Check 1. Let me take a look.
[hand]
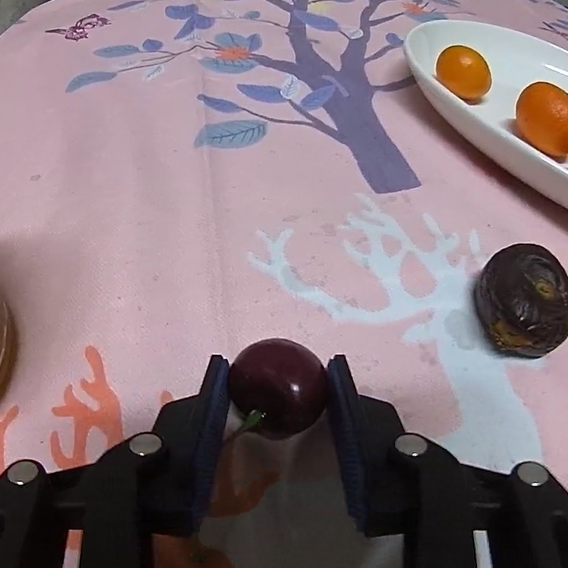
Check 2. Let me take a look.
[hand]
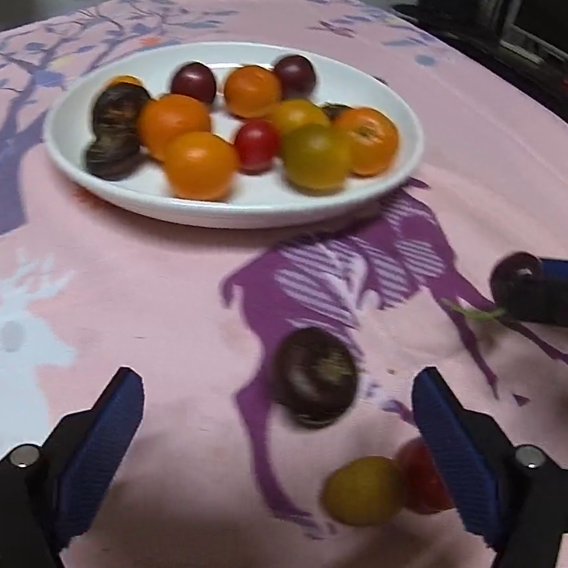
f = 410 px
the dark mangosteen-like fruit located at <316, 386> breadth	0.036 m
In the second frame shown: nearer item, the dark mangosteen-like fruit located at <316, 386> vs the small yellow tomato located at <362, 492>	The small yellow tomato
